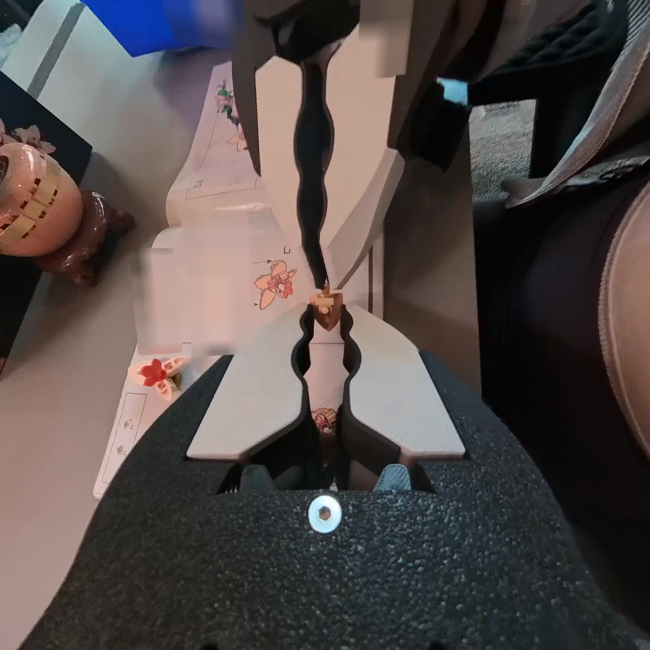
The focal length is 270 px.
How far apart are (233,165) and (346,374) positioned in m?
0.194

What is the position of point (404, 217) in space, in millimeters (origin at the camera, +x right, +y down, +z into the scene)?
(49, -66, 167)

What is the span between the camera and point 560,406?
17.4cm

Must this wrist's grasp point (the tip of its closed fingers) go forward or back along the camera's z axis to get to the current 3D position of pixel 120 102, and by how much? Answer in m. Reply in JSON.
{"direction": "forward", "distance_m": 0.176}

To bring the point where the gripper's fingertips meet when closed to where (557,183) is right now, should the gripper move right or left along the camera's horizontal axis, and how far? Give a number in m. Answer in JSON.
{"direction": "right", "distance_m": 0.152}

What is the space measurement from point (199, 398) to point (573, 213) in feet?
0.897

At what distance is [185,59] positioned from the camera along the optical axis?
30.5 cm

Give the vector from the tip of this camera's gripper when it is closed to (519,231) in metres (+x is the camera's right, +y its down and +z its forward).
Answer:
(0.173, -0.075, 0.099)

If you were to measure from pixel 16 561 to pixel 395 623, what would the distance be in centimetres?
27.3

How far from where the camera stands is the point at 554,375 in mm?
177

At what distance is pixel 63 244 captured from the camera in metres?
0.214

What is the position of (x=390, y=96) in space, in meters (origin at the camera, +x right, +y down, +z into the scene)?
(0.021, -0.073, 0.088)

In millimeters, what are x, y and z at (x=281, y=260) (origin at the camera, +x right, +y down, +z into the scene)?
(-29, -42, 180)

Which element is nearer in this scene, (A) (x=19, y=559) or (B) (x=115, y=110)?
(A) (x=19, y=559)

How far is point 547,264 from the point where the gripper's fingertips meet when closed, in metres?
0.175

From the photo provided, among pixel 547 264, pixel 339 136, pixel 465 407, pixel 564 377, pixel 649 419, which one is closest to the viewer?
pixel 465 407

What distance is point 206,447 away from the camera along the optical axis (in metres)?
0.065

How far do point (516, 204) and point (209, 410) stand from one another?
0.909 ft

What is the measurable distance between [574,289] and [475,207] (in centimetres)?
15.7

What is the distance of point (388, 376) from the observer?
84 millimetres

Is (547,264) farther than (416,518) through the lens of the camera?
Yes

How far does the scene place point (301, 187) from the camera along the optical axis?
10.8 cm

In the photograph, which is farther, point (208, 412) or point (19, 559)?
point (19, 559)

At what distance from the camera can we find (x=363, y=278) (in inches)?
6.35

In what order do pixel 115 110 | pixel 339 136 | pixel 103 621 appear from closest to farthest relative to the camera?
pixel 103 621
pixel 339 136
pixel 115 110

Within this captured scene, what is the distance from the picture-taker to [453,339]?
13.8cm

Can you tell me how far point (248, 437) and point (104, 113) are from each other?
0.452 metres
